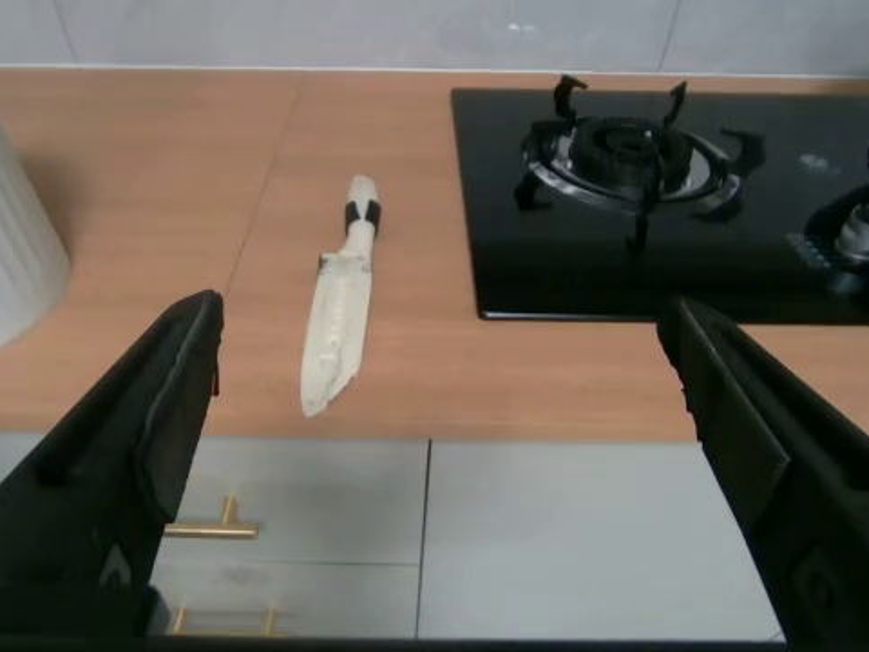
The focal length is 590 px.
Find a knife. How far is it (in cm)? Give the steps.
Pixel: (337, 310)
Endpoints: (314, 293), (370, 300)
Size in pixels = √((370 − 314)² + (300 − 293)²) = 56 px
Actual size ≈ 4.1 cm
Depth = focal length × actual size ÷ size in pixels = 590 × 4.1 ÷ 56 = 43.2 cm
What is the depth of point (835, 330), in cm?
43.4
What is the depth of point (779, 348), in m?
0.419
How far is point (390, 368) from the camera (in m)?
0.397
